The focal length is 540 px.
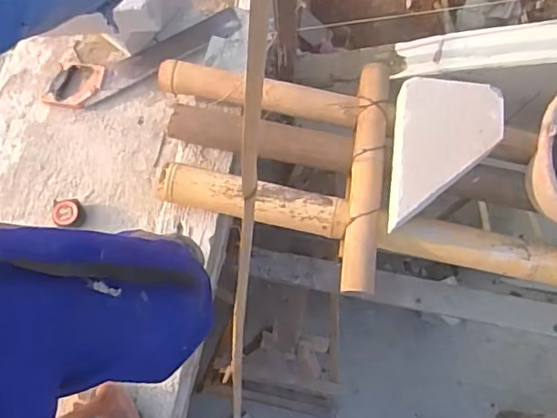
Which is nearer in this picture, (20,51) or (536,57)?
(536,57)

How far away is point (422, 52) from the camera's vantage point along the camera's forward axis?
1262 mm

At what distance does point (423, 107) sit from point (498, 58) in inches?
9.35

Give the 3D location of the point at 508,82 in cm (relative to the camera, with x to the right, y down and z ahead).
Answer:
(50.3, -27.7, 117.5)

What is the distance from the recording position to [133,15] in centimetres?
119.5

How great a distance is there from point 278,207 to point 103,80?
0.556m

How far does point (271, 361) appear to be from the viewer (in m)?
2.043

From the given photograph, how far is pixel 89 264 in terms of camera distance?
0.511 metres

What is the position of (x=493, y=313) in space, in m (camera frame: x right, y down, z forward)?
(0.687, 0.334, 1.712)

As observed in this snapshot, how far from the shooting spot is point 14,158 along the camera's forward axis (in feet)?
4.222

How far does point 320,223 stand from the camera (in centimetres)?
111.7

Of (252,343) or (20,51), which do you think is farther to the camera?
(252,343)

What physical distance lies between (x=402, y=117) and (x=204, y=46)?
0.529 meters

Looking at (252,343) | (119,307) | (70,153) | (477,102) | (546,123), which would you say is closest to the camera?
(119,307)

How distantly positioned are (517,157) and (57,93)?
42.67 inches

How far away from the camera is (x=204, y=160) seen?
1221mm

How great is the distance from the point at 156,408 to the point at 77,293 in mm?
657

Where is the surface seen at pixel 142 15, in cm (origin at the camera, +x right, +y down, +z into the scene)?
(-30.6, -43.6, 121.1)

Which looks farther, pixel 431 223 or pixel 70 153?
pixel 70 153

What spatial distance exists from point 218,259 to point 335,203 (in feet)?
1.081

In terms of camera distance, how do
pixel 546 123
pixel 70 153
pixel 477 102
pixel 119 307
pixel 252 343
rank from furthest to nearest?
pixel 252 343 → pixel 70 153 → pixel 477 102 → pixel 546 123 → pixel 119 307

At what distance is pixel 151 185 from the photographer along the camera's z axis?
4.158 feet

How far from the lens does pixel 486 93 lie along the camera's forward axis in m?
1.082
